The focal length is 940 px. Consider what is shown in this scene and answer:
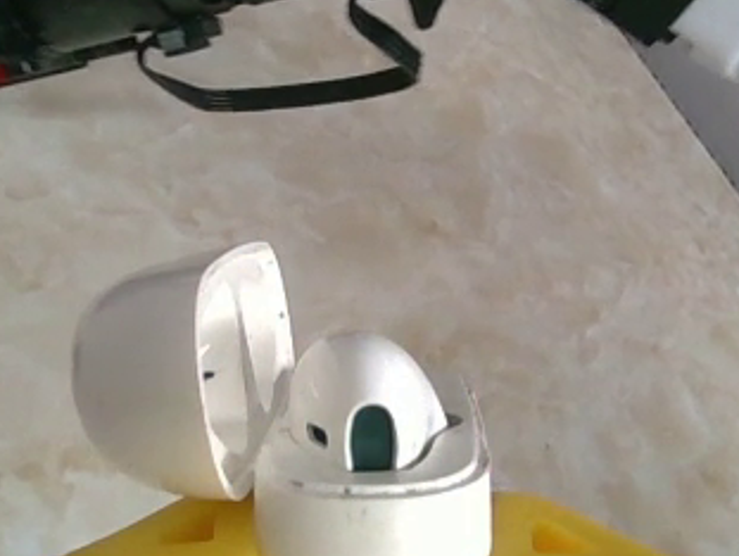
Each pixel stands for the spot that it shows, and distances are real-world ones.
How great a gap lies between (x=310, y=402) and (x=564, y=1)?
804mm

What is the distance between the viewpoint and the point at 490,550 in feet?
0.263

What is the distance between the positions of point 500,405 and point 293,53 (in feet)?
0.781

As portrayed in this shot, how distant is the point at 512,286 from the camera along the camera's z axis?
0.539 metres

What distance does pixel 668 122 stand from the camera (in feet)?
2.608

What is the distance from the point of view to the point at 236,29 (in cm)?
53.3

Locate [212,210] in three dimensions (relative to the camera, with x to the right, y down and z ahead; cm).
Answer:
(-7.4, -3.3, 44.4)

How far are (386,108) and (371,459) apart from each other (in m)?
0.510

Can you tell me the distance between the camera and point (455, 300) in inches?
19.82

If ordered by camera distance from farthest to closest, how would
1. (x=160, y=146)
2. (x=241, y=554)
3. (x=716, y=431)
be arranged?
(x=716, y=431) → (x=160, y=146) → (x=241, y=554)

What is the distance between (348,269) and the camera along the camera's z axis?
1.547 feet

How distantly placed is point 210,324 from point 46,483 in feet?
0.884

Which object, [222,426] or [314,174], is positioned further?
[314,174]

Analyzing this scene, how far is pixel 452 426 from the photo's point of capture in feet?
0.276

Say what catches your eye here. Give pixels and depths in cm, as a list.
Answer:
- charging case (359, 545): 7.3 cm

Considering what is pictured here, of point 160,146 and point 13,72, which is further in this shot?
point 160,146

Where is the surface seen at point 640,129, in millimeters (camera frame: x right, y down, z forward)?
(220, -121, 752)

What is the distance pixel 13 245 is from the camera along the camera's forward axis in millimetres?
373
